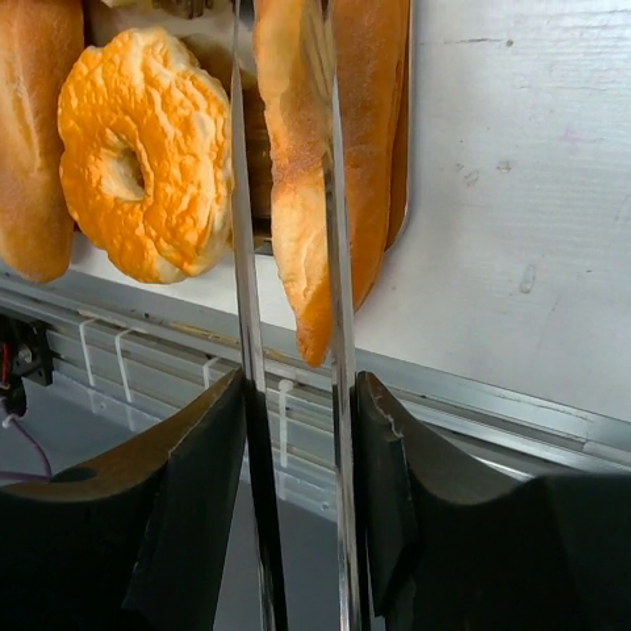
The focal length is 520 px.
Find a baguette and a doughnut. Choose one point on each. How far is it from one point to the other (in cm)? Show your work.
Baguette: at (371, 26), depth ≈ 19.5 cm
Doughnut: at (143, 115), depth ≈ 27.4 cm
Offset across the image ≈ 11.5 cm
Depth offset = 27.4 − 19.5 = 7.9 cm
Total distance = √(offset across the image² + depth offset²) = √(11.5² + 7.9²) = 14.0 cm
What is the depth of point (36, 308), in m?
0.49
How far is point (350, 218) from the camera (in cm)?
22.2
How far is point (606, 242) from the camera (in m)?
0.21
